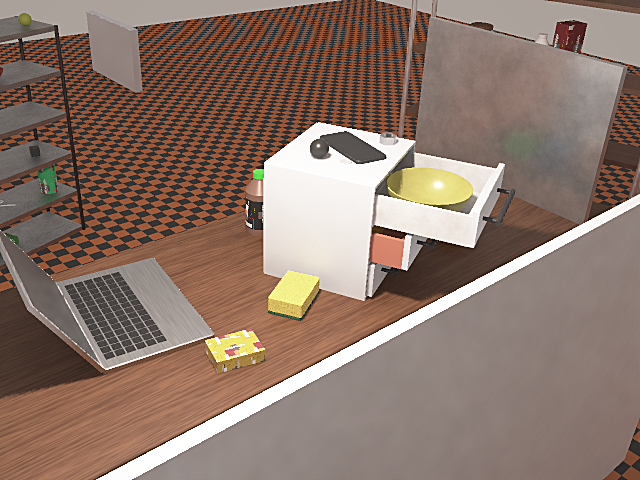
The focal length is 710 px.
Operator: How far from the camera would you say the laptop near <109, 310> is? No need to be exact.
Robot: The camera is 1.3 meters from the laptop near <109, 310>.
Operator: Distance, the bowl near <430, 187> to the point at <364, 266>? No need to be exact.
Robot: Roughly 0.2 meters.
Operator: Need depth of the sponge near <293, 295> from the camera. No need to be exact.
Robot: 1.4 meters or so.
